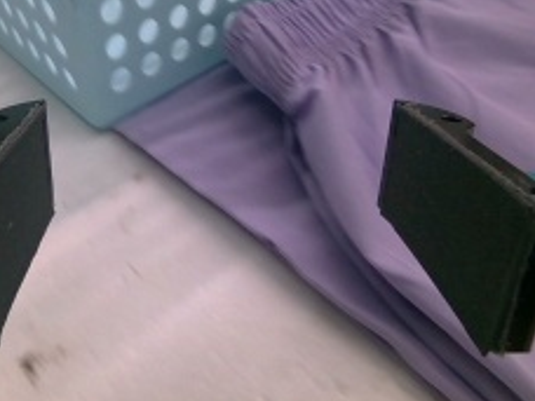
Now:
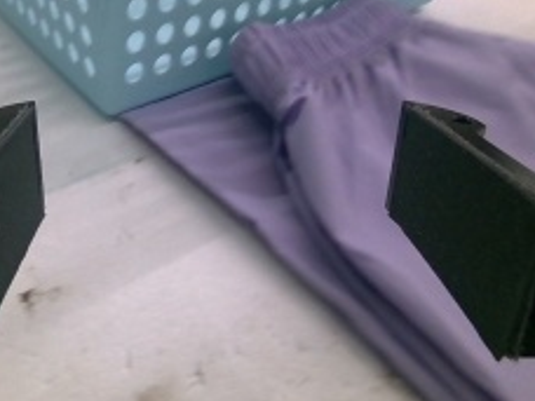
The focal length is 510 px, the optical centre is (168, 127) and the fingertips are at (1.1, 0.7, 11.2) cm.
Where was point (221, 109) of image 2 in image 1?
[224, 103]
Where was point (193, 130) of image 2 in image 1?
[194, 134]
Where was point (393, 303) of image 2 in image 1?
[442, 329]
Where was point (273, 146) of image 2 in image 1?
[285, 142]
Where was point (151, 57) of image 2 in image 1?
[136, 59]
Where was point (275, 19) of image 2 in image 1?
out of view
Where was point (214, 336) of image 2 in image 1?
[243, 388]
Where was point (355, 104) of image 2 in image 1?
[373, 82]
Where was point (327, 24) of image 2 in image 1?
out of view
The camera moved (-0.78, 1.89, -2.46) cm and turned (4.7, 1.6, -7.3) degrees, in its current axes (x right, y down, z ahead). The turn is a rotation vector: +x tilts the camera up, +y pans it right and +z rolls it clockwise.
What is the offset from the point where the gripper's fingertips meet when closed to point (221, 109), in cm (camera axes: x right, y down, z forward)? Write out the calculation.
Match in image 1: (224, 103)
Lens distortion: small
Without the rotation = (224, 103) rotated by (-4.7, -1.6, 7.3) degrees = (210, 151)
Parallax in y = 151 − 109 = 42 px
Pixels from centre = 151 − 127 = 24 px
Depth = (focal length × move down − pixels from centre × move ahead) ÷ parallax = (510 × 1.89 − 24 × (-2.46)) ÷ 42 = (963.9 − (-59.04)) ÷ 42 = 1022.94 ÷ 42 = 24.4 cm
Right of the camera = (x − centre x) × depth ÷ focal length = (221 − 168) × 24.4 ÷ 510 = 2.5 cm
Down from the camera = (y − centre y) × depth ÷ focal length = (109 − 127) × 24.4 ÷ 510 = -0.9 cm
Offset = (right, down, depth) − fingertips = (2.5, -0.9, 24.4) − (1.1, 0.7, 11.2) = (1.4, -1.6, 13.2) cm
If I closed now, would that point be between the fingertips? no
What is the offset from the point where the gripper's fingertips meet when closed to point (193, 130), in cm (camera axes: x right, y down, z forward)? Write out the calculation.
Match in image 1: (194, 134)
Lens distortion: small
Without the rotation = (194, 134) rotated by (-4.7, -1.6, 7.3) degrees = (176, 178)
Parallax in y = 178 − 130 = 48 px
Pixels from centre = 178 − 127 = 51 px
Depth = (focal length × move down − pixels from centre × move ahead) ÷ parallax = (510 × 1.89 − 51 × (-2.46)) ÷ 48 = (963.9 − (-125.46)) ÷ 48 = 1089.36 ÷ 48 = 22.7 cm
Right of the camera = (x − centre x) × depth ÷ focal length = (193 − 168) × 22.7 ÷ 510 = 1.1 cm
Down from the camera = (y − centre y) × depth ÷ focal length = (130 − 127) × 22.7 ÷ 510 = 0.1 cm
Offset = (right, down, depth) − fingertips = (1.1, 0.1, 22.7) − (1.1, 0.7, 11.2) = (0.0, -0.6, 11.5) cm
If I closed now, would that point be between the fingertips? no
